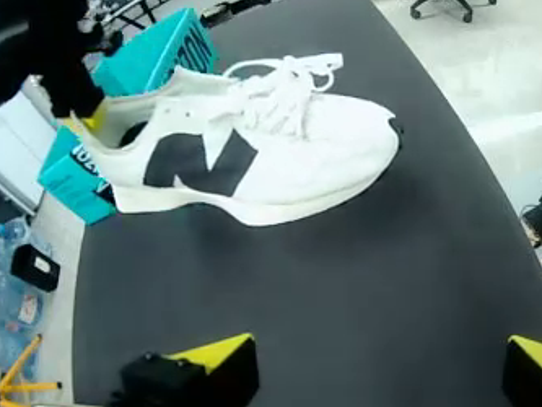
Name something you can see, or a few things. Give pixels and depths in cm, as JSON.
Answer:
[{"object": "sneaker", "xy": [256, 148], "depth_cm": 25.2}]

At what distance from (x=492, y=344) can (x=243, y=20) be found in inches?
38.03

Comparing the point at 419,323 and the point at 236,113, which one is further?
the point at 419,323

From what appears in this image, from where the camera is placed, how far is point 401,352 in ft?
0.966

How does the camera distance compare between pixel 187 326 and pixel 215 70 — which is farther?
pixel 215 70

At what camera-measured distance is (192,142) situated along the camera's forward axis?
0.254 m

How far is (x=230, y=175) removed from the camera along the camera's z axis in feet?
0.863

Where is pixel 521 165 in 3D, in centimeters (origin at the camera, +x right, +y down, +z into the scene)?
(96.7, -16.9, 108.1)

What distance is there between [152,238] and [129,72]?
51.4cm

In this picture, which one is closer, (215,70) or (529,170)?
(215,70)

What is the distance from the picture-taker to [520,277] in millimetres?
275

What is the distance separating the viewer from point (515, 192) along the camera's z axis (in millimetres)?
949

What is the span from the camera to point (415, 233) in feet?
1.161

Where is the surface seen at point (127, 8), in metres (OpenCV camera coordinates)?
(-1.355, -1.609, 2.423)

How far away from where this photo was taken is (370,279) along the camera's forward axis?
0.349 metres

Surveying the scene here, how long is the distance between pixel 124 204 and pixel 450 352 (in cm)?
35.4

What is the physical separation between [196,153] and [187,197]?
56mm

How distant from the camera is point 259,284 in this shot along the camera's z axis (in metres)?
0.403
